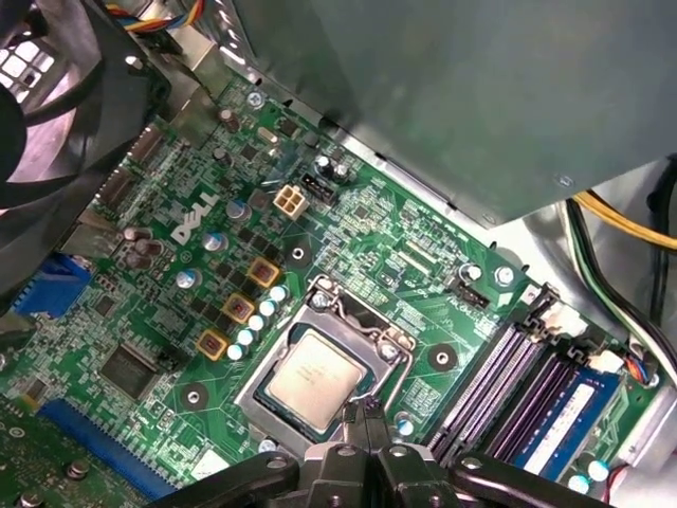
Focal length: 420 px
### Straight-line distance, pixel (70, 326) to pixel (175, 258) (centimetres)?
5.4cm

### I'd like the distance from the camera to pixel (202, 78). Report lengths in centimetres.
16.8cm

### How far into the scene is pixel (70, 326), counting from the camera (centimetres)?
18.1cm

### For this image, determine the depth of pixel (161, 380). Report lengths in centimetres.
17.8cm

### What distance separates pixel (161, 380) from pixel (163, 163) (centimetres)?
9.5cm

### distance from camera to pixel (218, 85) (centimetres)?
18.1cm

